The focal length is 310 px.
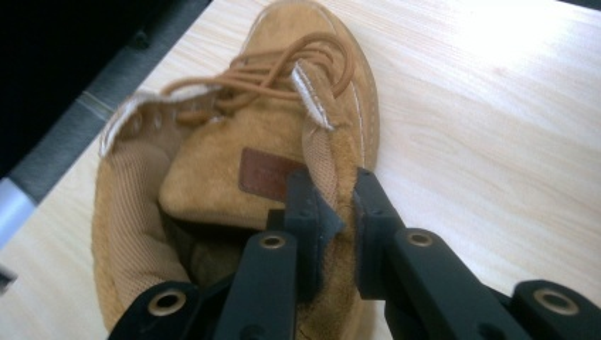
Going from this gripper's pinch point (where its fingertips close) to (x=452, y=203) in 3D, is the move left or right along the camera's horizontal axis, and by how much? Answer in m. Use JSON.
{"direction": "right", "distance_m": 0.101}

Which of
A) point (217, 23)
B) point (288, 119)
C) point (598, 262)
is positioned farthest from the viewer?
point (217, 23)

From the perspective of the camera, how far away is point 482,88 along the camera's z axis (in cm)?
24.6

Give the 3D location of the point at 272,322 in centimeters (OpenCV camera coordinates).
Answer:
(-0.4, 2.4, 4.9)

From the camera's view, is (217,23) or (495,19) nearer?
(495,19)

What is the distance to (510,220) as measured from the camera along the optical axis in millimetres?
210

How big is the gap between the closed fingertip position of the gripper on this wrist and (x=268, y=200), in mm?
40

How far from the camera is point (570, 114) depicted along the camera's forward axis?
0.741 ft

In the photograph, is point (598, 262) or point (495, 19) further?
point (495, 19)

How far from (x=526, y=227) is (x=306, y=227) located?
0.201 metres

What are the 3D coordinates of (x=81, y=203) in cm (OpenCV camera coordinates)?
(-20.5, 3.1, 28.7)

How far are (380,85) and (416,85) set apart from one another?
0.095 feet

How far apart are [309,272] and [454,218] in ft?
0.579

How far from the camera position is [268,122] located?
16.6 cm

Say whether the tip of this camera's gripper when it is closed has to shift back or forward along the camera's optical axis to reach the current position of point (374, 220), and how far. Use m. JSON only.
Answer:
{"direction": "back", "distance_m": 0.035}

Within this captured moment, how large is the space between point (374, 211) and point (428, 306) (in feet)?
0.097

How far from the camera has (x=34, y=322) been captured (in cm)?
25.6

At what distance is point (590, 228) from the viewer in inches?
7.82

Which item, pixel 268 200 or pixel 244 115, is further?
pixel 244 115

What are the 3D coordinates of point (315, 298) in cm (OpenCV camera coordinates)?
(0.4, 3.3, 7.9)

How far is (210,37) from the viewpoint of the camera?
327 mm

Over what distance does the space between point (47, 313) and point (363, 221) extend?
30.8cm

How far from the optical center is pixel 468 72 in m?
0.253

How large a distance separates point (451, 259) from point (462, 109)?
215 millimetres

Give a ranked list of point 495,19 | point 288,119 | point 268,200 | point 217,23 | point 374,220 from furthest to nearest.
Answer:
point 217,23
point 495,19
point 288,119
point 268,200
point 374,220

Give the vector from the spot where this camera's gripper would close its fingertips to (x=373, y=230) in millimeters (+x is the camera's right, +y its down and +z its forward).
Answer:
(10, 9, -35)

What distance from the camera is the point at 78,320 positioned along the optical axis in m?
0.248
